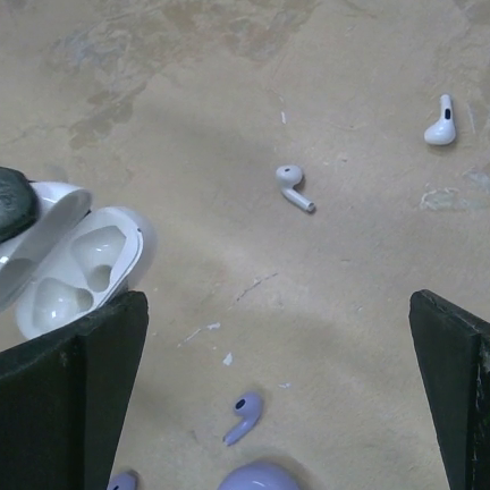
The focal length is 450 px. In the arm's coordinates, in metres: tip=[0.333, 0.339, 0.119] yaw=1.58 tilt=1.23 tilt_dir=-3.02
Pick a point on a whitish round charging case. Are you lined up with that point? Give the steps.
Whitish round charging case: at (81, 255)
Where the gripper would land if it went straight down: (338, 339)
Offset right in the image ≈ -0.046 m
Offset up in the image ≈ 0.007 m
Image right, in the arm's axes = (cos(yaw), sin(yaw)) = (cos(1.58), sin(1.58)) = (-0.009, 1.000)
Image up, in the arm's axes = (-sin(yaw), cos(yaw)) = (-1.000, -0.009)
Move = offset right · image right + offset up · image up = -0.046 · (-0.009, 1.000) + 0.007 · (-1.000, -0.009) = (-0.007, -0.046) m
New position = tip + move = (0.333, 0.339) + (-0.007, -0.046) = (0.326, 0.293) m
Length of the move = √((-0.007)² + (-0.046)²) = 0.047 m
Lined up (within 0.02 m)? 0.047 ≥ 0.02, so no
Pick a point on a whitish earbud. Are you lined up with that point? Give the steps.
Whitish earbud: at (289, 176)
Where the gripper would land if it went straight down: (338, 339)
Offset right in the image ≈ -0.022 m
Offset up in the image ≈ 0.095 m
Image right, in the arm's axes = (cos(yaw), sin(yaw)) = (cos(1.58), sin(1.58)) = (-0.009, 1.000)
Image up, in the arm's axes = (-sin(yaw), cos(yaw)) = (-1.000, -0.009)
Move = offset right · image right + offset up · image up = -0.022 · (-0.009, 1.000) + 0.095 · (-1.000, -0.009) = (-0.095, -0.023) m
New position = tip + move = (0.333, 0.339) + (-0.095, -0.023) = (0.238, 0.316) m
Length of the move = √((-0.095)² + (-0.023)²) = 0.098 m
Lined up (within 0.02 m)? 0.098 ≥ 0.02, so no
